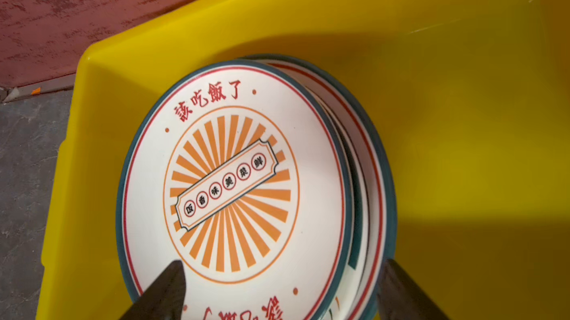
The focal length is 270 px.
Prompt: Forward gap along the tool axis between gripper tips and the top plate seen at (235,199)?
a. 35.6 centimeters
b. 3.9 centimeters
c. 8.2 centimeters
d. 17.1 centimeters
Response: c. 8.2 centimeters

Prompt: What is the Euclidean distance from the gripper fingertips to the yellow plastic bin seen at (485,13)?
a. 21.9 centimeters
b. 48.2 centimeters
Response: a. 21.9 centimeters

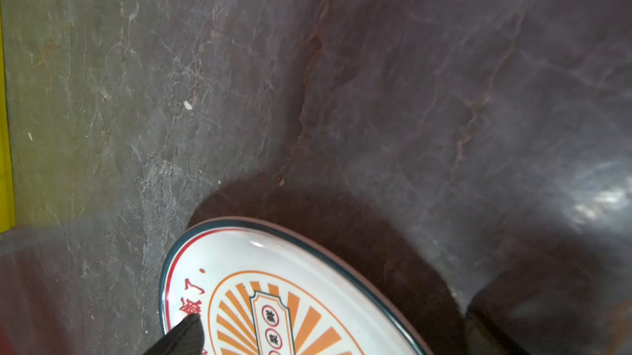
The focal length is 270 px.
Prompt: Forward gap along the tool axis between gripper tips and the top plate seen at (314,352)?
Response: 1.3 centimeters

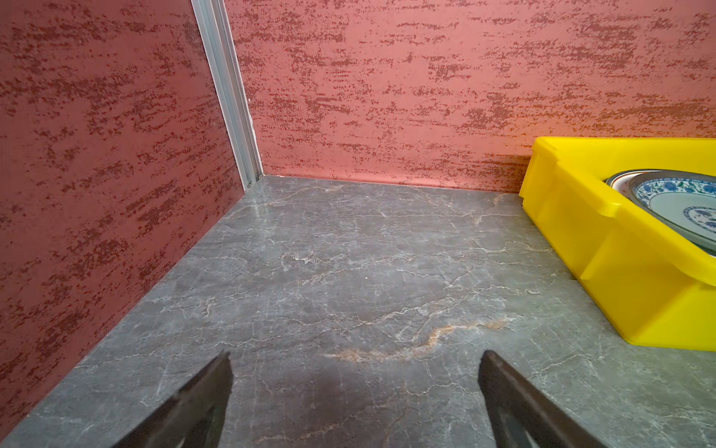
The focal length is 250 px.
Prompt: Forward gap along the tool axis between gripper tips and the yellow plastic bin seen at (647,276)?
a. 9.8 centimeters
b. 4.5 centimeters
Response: a. 9.8 centimeters

